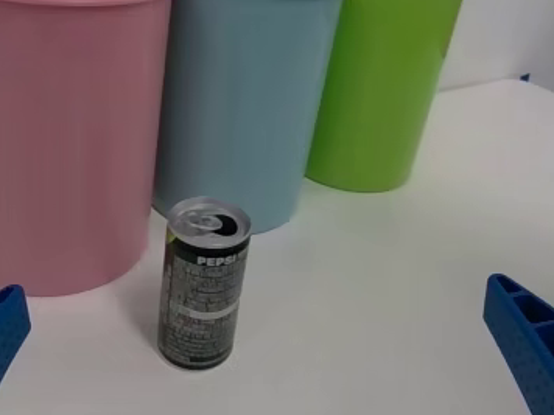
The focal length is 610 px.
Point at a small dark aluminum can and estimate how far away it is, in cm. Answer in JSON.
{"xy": [204, 285], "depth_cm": 36.9}
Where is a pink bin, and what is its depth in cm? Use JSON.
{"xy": [44, 112], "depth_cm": 38.2}
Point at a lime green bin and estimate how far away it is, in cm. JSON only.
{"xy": [380, 66], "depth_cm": 58.3}
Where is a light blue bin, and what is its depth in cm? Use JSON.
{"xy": [241, 81], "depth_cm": 47.7}
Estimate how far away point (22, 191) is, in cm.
40.5
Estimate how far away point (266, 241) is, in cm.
54.5
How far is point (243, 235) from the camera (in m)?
0.37
